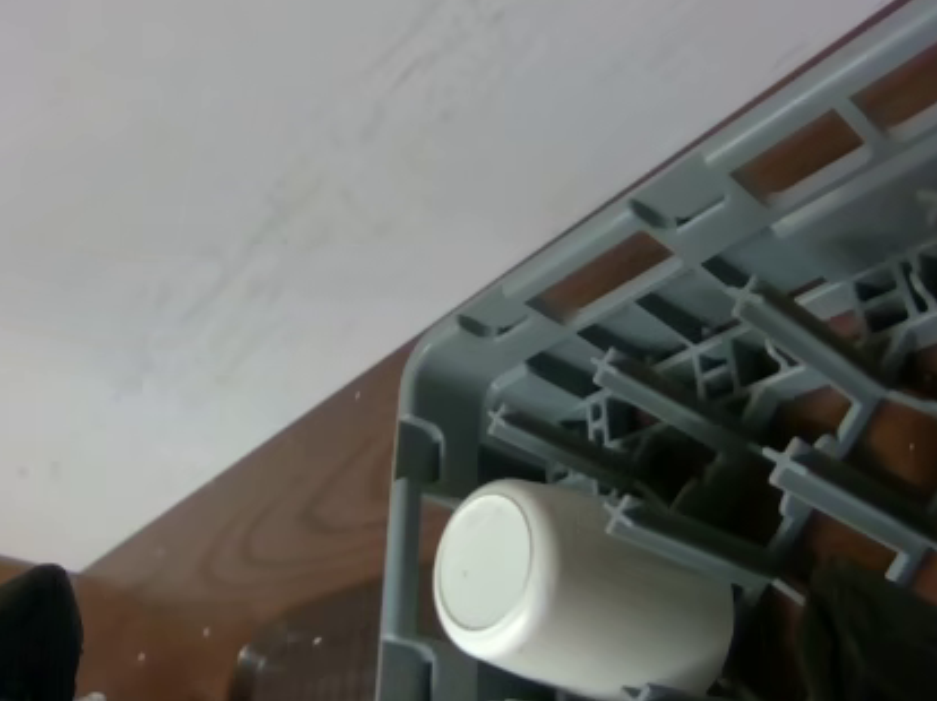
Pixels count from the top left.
the cup width (cm) = 5.5
the cup real-world length (cm) = 10.3
distance from camera to the cup (cm) = 21.8
